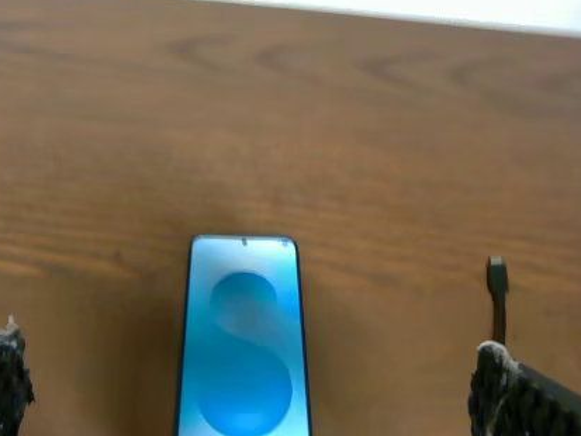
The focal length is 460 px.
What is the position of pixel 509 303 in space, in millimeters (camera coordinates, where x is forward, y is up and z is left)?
(338, -61, -156)

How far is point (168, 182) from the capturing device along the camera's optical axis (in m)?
0.348

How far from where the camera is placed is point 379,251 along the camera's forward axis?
34.5cm

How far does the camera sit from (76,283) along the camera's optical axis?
0.288m

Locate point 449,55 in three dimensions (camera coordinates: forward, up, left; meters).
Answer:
(0.514, 0.179, -0.174)

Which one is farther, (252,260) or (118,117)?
(118,117)

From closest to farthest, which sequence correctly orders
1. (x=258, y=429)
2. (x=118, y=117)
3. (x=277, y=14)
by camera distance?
(x=258, y=429), (x=118, y=117), (x=277, y=14)

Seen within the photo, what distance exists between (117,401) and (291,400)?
0.099 metres

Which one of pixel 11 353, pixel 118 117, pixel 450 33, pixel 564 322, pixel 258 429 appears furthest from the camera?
pixel 450 33

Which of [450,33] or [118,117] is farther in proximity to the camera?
[450,33]

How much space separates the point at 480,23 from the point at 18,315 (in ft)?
1.884

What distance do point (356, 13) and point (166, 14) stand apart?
217 mm

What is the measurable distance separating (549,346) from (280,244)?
0.644 feet

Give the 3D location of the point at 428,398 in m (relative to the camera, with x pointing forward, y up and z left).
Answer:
(0.287, -0.111, -0.084)

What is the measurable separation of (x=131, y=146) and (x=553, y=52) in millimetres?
495

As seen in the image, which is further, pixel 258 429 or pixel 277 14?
pixel 277 14

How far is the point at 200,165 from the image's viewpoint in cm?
36.2

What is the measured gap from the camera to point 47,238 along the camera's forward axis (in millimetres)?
302

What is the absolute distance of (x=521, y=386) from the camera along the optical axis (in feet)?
0.274

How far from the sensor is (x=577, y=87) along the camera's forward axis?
519mm

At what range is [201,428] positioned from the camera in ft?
0.802

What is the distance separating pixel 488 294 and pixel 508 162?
14.7 cm

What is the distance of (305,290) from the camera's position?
315 mm
